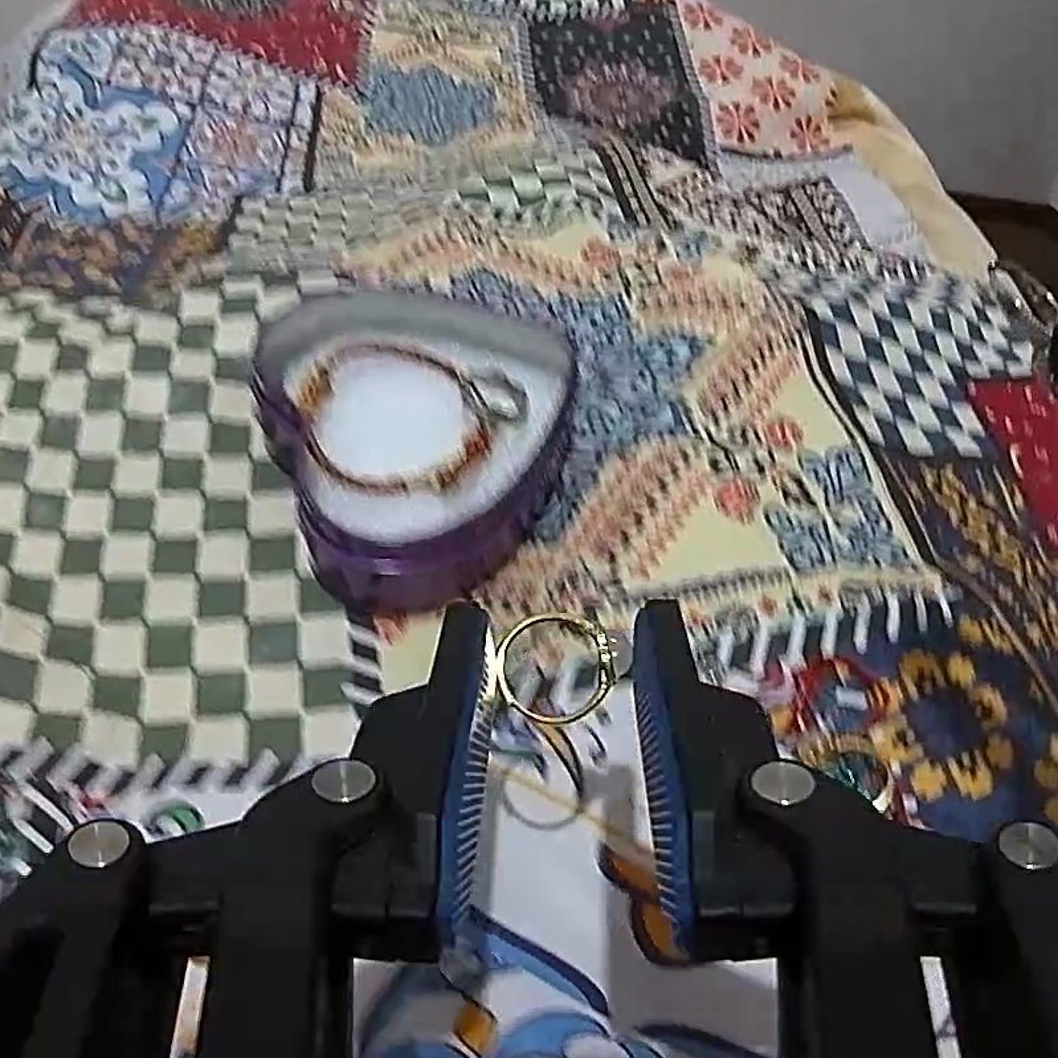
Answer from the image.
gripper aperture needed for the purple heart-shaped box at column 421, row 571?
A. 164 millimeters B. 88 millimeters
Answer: B.
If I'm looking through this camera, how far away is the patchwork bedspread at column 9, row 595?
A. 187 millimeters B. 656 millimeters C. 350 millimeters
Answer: A.
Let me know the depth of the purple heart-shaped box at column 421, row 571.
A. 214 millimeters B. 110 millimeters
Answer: A.
